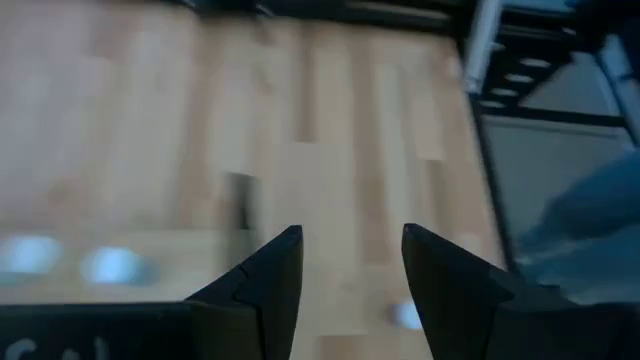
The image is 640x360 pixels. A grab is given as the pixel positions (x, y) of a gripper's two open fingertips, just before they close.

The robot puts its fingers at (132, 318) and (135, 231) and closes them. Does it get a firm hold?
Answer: Yes

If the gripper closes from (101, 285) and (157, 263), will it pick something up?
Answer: Yes

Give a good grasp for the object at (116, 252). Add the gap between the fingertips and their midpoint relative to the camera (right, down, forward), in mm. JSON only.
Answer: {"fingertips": [[109, 302], [148, 246]], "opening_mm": 49, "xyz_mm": [-156, 73, 260]}

